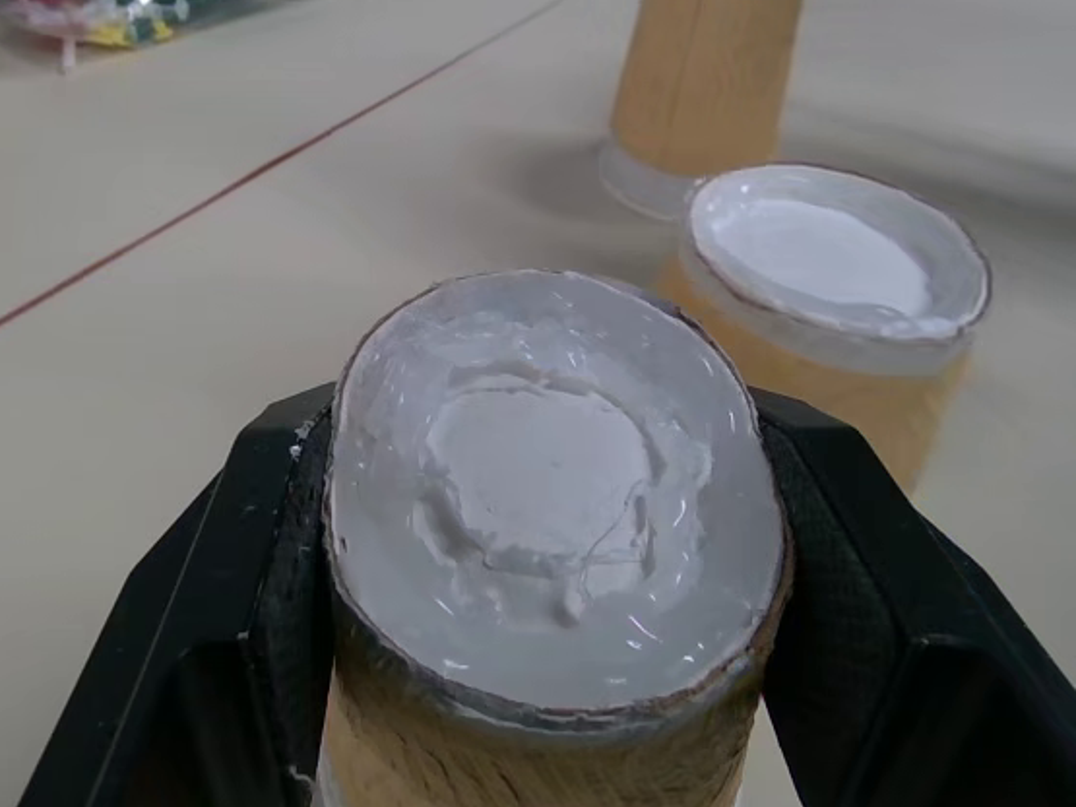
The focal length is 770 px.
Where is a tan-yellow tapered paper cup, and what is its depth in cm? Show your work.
Position in the image: (557, 530)
Endpoints: (328, 541), (788, 541)
Apparent span = 788 − 328 = 460 px
True span ≈ 4.3 cm
Depth = focal length × true span ÷ apparent span = 770 × 4.3 ÷ 460 = 7.2 cm
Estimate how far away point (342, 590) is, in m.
0.069
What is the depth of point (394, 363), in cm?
8.5
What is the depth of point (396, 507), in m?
0.074
